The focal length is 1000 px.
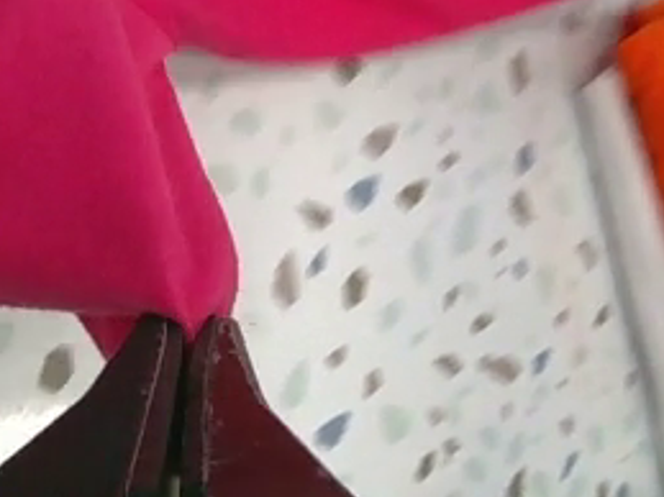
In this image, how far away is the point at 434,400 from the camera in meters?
0.467

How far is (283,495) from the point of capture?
83 millimetres

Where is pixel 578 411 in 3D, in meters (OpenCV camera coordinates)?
(0.128, 0.084, 0.546)

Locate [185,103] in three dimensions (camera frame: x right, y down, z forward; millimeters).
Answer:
(-56, -55, 376)

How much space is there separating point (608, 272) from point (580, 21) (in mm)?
141

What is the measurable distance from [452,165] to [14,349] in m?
0.238

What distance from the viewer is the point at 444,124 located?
1.580ft

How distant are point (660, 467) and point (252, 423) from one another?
548mm

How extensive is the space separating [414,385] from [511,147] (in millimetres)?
138

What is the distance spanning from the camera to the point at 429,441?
0.465m

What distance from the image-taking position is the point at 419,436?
1.507ft

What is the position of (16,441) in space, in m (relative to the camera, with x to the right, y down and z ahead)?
(-0.103, 0.063, 0.324)

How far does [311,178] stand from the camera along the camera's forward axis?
0.420 metres

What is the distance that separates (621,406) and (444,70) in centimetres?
22.2

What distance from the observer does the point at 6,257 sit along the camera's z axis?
0.798 ft

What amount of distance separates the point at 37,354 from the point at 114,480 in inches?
10.16

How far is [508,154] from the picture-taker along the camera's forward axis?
51.5cm

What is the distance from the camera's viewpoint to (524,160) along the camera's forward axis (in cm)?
52.4
